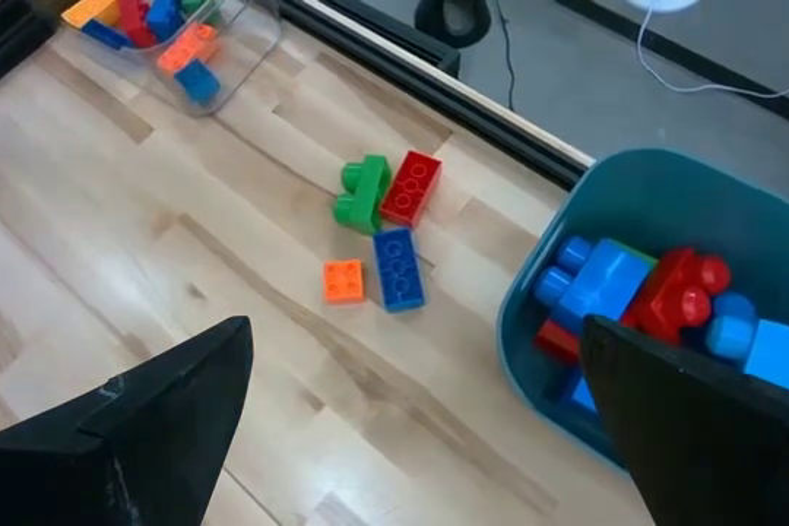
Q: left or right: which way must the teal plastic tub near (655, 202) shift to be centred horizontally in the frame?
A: Left.
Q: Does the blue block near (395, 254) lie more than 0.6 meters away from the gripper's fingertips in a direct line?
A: No.
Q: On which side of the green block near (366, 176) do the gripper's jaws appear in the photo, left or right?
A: Right.
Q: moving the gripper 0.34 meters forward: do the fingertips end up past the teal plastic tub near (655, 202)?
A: Yes.
